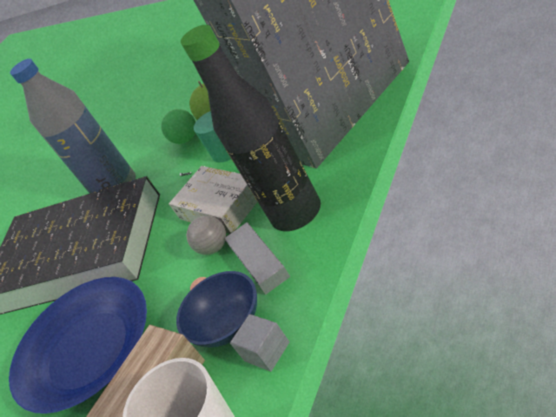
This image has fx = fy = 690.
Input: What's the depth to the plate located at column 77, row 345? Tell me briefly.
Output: 28.9 inches or so.
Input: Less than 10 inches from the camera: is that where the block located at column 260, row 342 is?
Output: Nope
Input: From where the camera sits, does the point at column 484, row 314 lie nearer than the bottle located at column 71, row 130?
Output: Nope
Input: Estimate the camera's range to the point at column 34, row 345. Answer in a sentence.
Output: Its depth is about 29.4 inches.
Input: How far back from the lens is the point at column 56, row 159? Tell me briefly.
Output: Looks like 41.7 inches.
